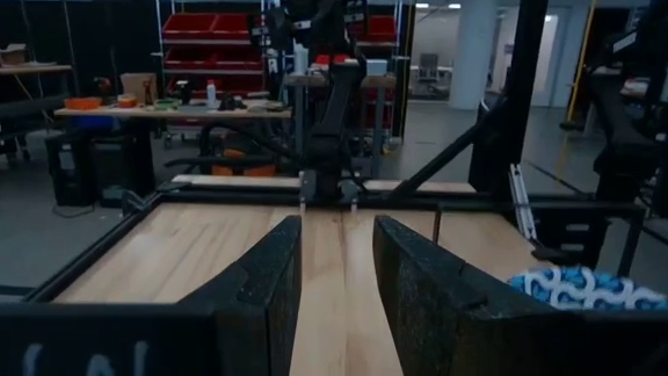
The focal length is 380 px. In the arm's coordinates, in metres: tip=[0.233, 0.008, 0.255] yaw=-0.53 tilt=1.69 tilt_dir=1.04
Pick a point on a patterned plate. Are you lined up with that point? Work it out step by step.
Patterned plate: at (586, 289)
Going straight down, the gripper lands: below the picture
Offset right in the picture ≈ 0.243 m
Offset up in the picture ≈ 0.200 m
Picture right, in the arm's axes = (cos(yaw), sin(yaw)) = (cos(-0.53), sin(-0.53)) = (0.863, -0.506)
Picture up, in the arm's axes = (-sin(yaw), cos(yaw)) = (0.506, 0.863)
Move = offset right × picture right + offset up × picture up = 0.243 × (0.863, -0.506) + 0.200 × (0.506, 0.863) = (0.311, 0.050) m
Target = tip + move = (0.233, 0.008) + (0.311, 0.050) = (0.544, 0.058) m
Length of the move = √(0.311² + 0.050²) = 0.315 m
Lined up (within 0.02 m)? 0.315 ≥ 0.02, so no
